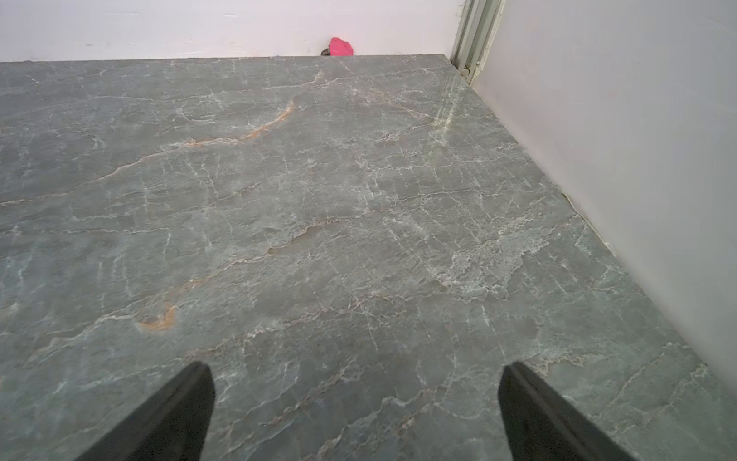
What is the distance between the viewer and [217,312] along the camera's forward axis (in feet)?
0.576

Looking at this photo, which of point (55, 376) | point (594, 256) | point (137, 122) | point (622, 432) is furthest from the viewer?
point (137, 122)

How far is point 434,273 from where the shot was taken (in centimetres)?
21.0

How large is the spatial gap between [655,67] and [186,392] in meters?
0.344

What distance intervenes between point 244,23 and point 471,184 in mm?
333

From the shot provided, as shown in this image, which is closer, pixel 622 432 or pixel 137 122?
pixel 622 432

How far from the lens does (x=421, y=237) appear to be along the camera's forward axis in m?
0.227

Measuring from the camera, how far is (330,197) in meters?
0.239

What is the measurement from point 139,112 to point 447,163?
291 mm

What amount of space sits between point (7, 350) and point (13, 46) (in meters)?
0.362

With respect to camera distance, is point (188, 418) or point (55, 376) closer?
point (188, 418)

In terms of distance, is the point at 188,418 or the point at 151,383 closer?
the point at 188,418

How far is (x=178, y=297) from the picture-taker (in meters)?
0.178

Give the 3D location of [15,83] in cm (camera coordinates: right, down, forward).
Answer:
(-34.9, -13.5, 27.4)

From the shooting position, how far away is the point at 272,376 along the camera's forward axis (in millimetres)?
161

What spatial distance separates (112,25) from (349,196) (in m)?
0.350

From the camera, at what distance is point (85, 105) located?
0.267 meters

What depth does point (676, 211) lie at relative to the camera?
0.234 meters

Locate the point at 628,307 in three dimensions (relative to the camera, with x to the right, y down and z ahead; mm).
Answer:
(170, 46, 213)

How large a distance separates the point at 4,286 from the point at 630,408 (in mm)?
354

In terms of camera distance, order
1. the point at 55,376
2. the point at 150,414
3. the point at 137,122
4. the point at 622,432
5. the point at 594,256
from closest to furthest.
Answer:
1. the point at 150,414
2. the point at 55,376
3. the point at 622,432
4. the point at 594,256
5. the point at 137,122

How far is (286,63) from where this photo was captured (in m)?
0.354

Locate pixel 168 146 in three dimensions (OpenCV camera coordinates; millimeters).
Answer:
(-172, -68, 249)
